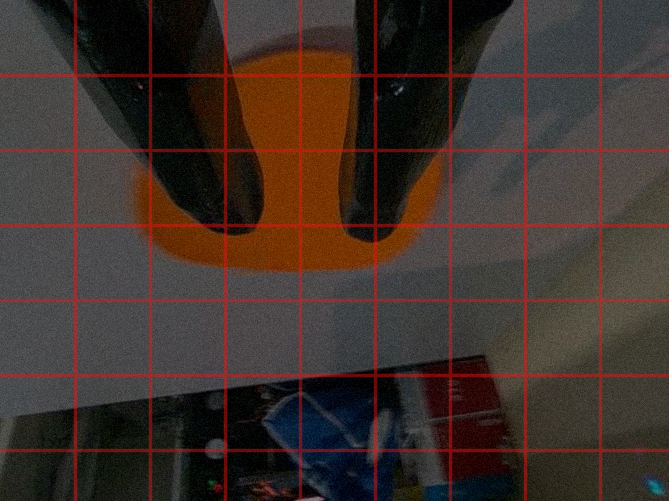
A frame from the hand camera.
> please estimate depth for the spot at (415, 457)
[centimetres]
88.2
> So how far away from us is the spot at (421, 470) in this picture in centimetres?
86.2
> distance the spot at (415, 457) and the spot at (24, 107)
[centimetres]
89.1
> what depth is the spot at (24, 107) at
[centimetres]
22.1
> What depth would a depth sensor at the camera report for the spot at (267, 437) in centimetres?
101.7
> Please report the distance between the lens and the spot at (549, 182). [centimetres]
35.9
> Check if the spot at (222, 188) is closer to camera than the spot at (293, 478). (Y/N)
Y
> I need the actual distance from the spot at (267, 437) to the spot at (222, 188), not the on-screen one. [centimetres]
105.2
